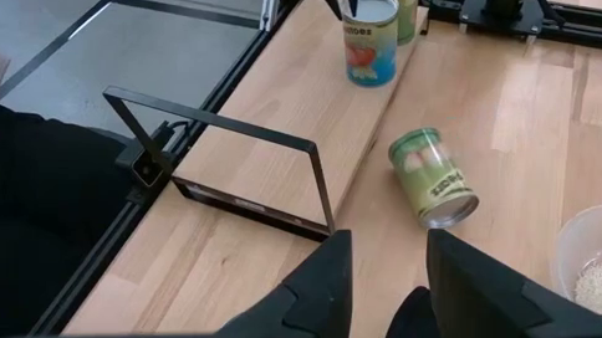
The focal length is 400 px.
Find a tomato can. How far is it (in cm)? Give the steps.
Location: (370, 26)
Edge pixels: (345, 37), (396, 37)
Size in the image = 396 - 345 = 51 px
Actual size: about 6.0 cm
Distance from the camera = focal length * actual size / size in the image = 400 * 6.0 / 51 = 47.1 cm
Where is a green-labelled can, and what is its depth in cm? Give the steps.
Location: (444, 200)
Edge pixels: (405, 136), (455, 221)
Size in the image = sqrt((455 - 405)^2 + (221 - 136)^2) = 99 px
Actual size: about 11.2 cm
Distance from the camera = focal length * actual size / size in the image = 400 * 11.2 / 99 = 45.3 cm
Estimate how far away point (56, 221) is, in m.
0.57
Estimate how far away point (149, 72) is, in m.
1.83
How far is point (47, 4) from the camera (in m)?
2.18
